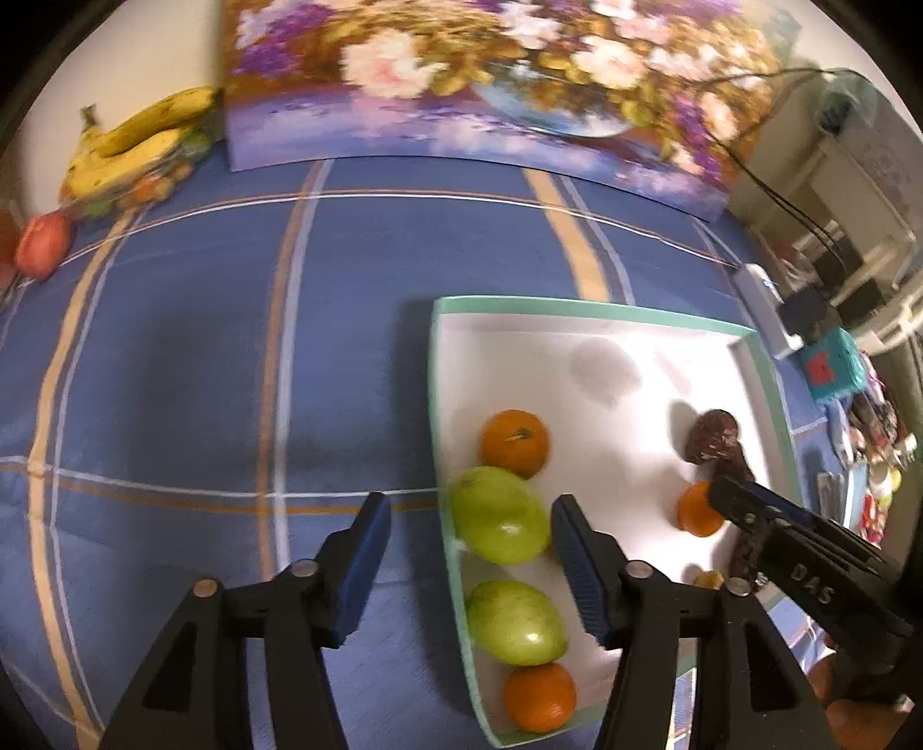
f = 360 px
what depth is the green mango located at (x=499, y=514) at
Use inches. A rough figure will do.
5 in
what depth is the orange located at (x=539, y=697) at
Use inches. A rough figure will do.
5 in
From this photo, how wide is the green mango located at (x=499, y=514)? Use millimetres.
35 mm
